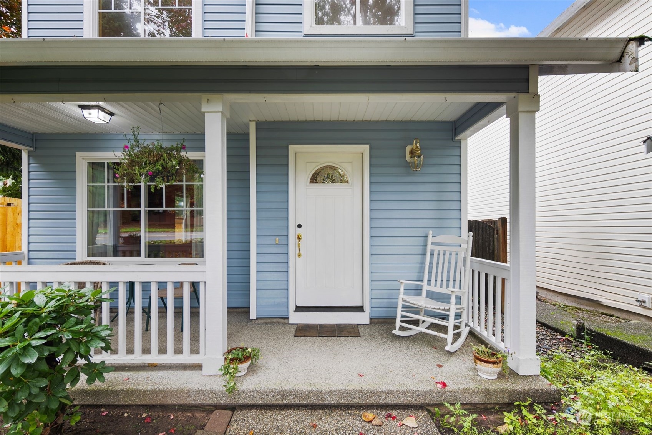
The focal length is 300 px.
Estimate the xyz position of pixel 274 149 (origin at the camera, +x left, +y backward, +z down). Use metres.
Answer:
(0.59, -3.47, -0.77)

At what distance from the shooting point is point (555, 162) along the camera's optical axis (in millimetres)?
4922

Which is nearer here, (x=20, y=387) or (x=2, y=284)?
(x=20, y=387)

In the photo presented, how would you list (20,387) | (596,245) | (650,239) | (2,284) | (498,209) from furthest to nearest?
1. (498,209)
2. (596,245)
3. (650,239)
4. (2,284)
5. (20,387)

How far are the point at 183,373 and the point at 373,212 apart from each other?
236 centimetres

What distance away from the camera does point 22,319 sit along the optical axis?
1.58 meters

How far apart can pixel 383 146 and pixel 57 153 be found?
13.4 ft

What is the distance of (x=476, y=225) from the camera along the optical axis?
446cm

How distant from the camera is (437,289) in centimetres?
314

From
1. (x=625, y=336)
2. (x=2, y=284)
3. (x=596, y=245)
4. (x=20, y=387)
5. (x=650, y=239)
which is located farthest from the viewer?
(x=596, y=245)

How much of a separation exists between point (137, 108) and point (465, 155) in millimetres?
3508

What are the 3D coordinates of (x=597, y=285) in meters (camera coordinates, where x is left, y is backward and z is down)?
(-3.76, -4.19, 0.94)

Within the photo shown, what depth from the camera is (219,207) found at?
2248 mm

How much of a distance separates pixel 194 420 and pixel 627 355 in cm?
363

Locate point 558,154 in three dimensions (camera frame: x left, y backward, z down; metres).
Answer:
(-3.74, -4.88, -1.02)

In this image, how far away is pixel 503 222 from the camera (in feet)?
12.8

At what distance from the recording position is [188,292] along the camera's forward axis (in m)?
2.38

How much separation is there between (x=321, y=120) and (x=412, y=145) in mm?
1071

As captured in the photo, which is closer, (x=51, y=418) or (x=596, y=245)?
(x=51, y=418)

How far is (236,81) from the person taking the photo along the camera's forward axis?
89.7 inches

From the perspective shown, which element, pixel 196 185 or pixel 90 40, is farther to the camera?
pixel 196 185

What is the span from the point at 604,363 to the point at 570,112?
12.2 ft

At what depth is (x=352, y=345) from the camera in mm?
2787
